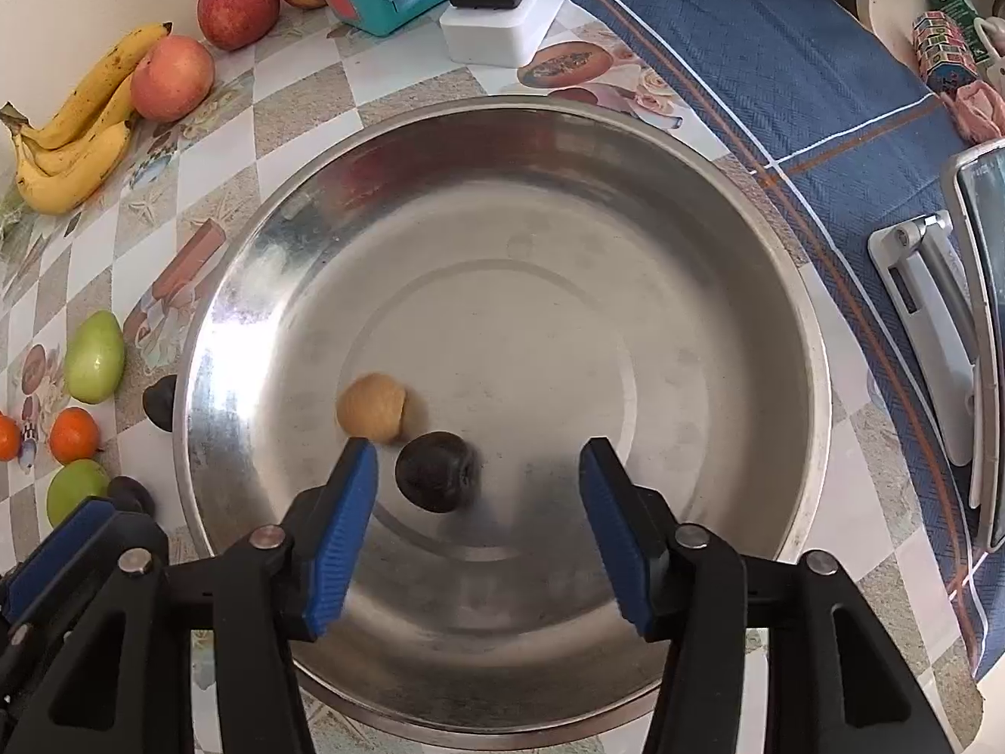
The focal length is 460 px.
Is the dark fruit located at (x=437, y=466) less than 40 millimeters wide from edge to edge?
(A) Yes
(B) No
A
Taking the steel bowl located at (x=558, y=279) as the fixed target, in which direction, right or left, must the green mango located at (x=97, y=347) travel within the frame?
(A) right
(B) left
A
in the picture, is the steel bowl located at (x=558, y=279) down or up relative to the dark fruit located at (x=437, y=466)?
(A) up
(B) down
A
To get the green mango located at (x=97, y=347) over to the dark fruit located at (x=437, y=466), would it have to go right or left in the image?
(A) right
(B) left
A
Which vertical direction in the frame gets the green mango located at (x=97, y=347) over to the dark fruit located at (x=437, y=466)?
(A) up
(B) down
B
